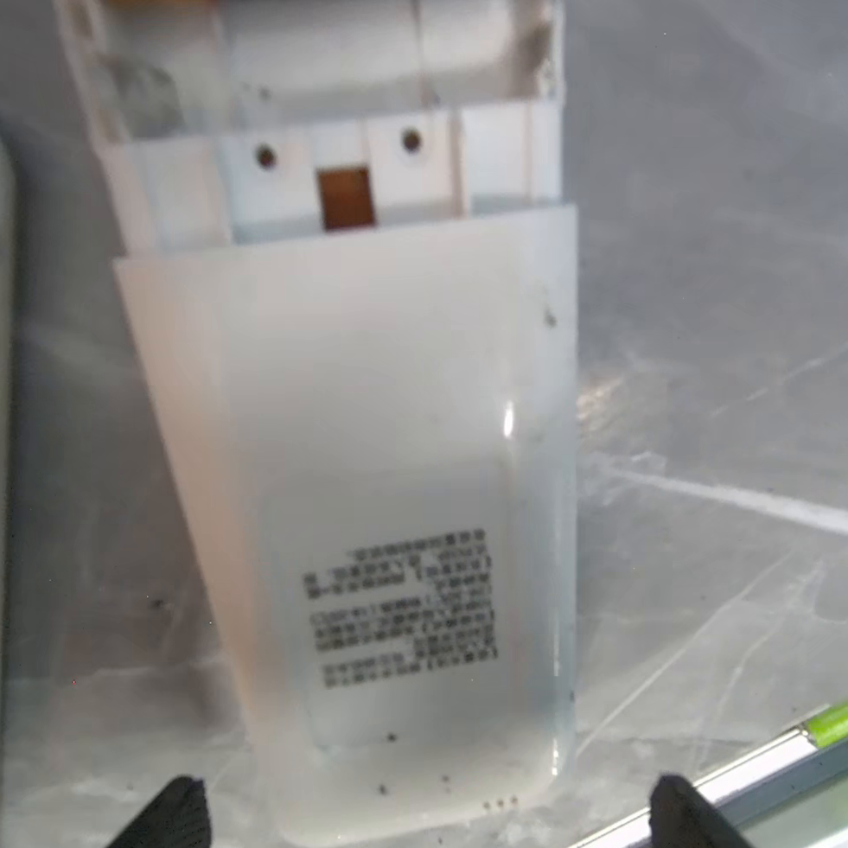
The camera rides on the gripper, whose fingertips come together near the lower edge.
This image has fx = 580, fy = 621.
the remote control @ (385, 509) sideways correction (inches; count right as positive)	-0.2
